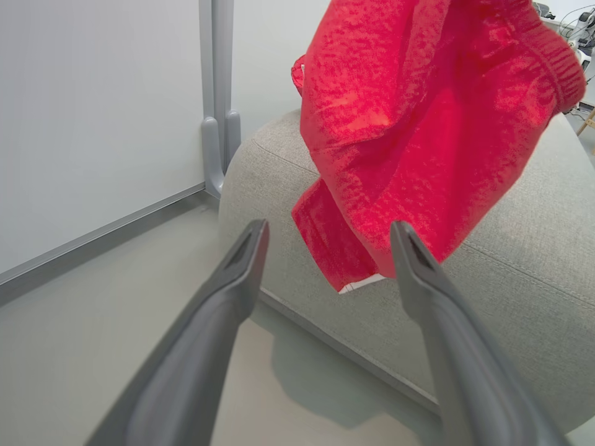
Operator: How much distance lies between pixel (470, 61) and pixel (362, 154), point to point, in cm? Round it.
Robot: About 9cm apart.
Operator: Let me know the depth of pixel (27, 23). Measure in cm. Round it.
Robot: 37cm.
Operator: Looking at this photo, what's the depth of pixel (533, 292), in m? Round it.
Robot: About 0.28m.
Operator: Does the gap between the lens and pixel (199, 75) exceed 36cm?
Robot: yes
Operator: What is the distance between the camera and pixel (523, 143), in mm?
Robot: The depth is 157mm.
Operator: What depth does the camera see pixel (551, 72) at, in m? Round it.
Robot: I'd estimate 0.15m.
